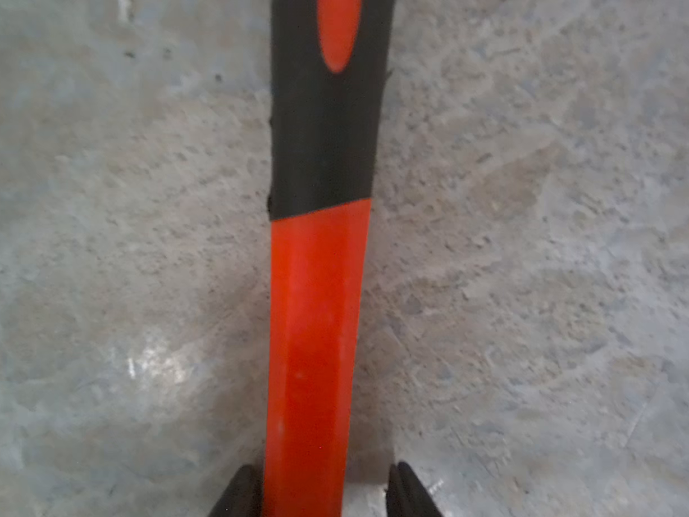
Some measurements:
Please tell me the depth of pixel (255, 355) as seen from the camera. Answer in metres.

Approx. 0.087 m

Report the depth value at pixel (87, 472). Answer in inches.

Approx. 3.4 in

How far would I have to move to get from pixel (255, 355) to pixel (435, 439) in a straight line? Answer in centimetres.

Approx. 5.0 cm

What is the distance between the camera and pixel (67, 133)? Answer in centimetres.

Approx. 7.5 cm

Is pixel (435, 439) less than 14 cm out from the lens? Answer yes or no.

Yes

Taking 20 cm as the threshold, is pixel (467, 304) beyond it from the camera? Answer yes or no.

No

